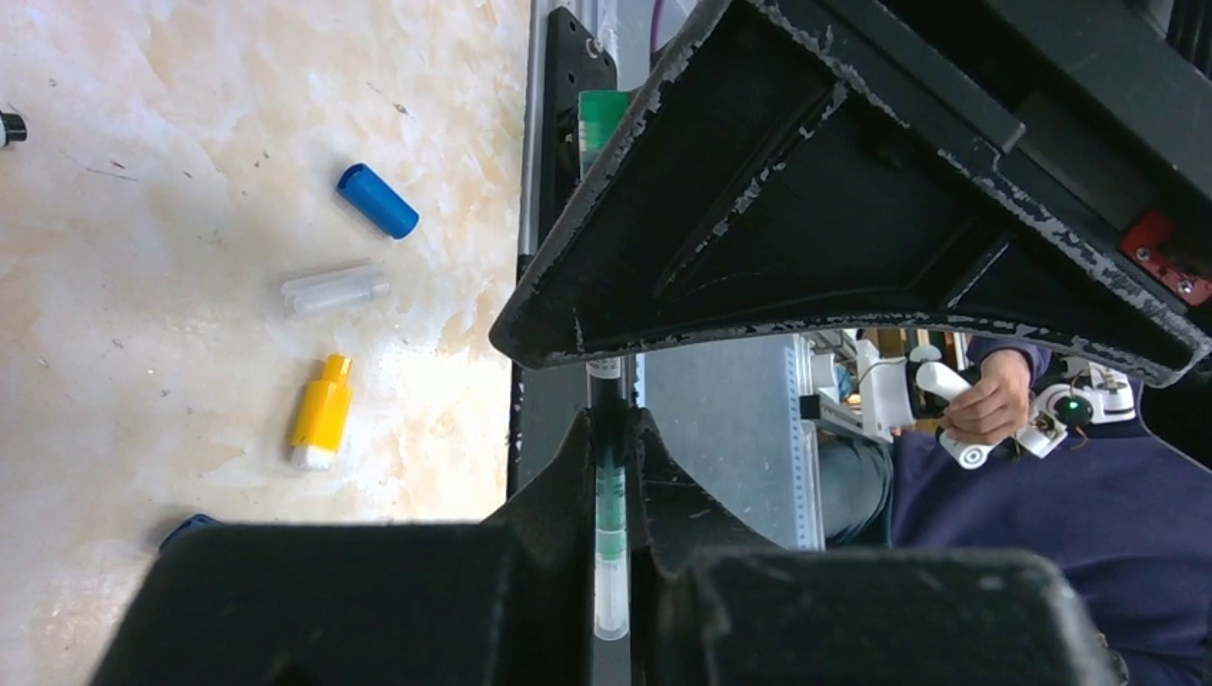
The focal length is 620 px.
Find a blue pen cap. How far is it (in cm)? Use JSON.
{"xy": [363, 189], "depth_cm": 24.3}
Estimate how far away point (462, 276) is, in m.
0.300
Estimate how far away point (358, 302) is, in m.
0.241
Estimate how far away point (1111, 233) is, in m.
0.097
